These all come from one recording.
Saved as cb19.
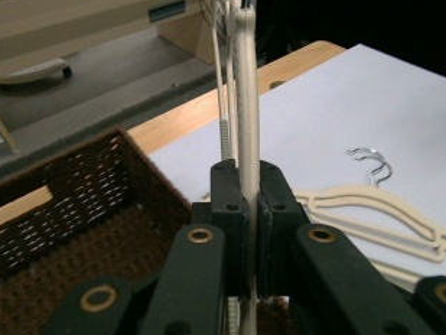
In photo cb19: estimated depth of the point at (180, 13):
158 centimeters
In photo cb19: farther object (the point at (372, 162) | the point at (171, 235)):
the point at (372, 162)
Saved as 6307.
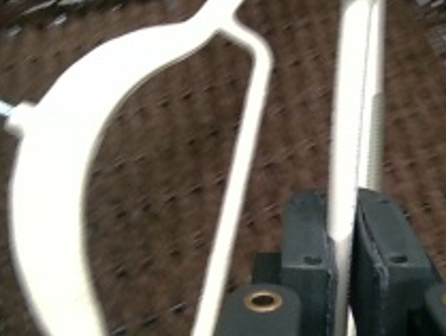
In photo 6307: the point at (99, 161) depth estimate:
23 centimeters
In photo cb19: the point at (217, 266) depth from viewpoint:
6 centimeters
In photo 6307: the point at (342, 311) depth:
9 centimeters
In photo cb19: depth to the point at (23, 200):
41 centimeters
